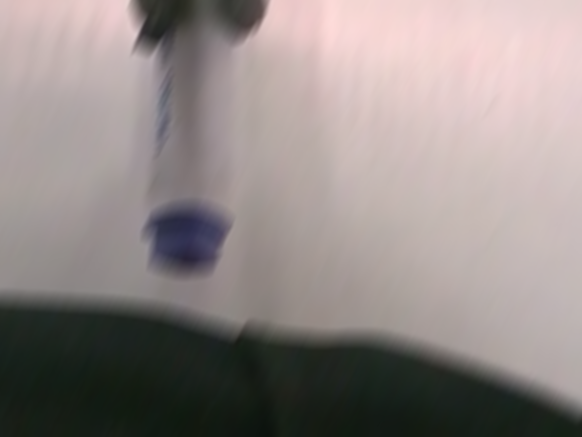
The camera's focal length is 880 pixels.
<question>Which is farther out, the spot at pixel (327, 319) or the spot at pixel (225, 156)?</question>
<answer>The spot at pixel (327, 319)</answer>
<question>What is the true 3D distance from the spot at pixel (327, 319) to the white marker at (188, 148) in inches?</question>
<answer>About 2 inches</answer>
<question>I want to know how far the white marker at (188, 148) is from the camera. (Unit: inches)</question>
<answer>About 5 inches</answer>
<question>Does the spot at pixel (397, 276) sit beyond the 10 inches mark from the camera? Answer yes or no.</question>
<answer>No</answer>
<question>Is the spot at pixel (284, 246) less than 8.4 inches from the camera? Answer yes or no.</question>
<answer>Yes</answer>
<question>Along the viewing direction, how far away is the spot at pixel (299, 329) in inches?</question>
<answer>About 7 inches</answer>
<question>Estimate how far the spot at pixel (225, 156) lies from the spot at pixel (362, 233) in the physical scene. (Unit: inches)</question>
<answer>About 2 inches</answer>
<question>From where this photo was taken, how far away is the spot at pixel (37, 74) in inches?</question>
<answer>About 7 inches</answer>
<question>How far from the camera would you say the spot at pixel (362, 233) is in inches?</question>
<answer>About 7 inches</answer>
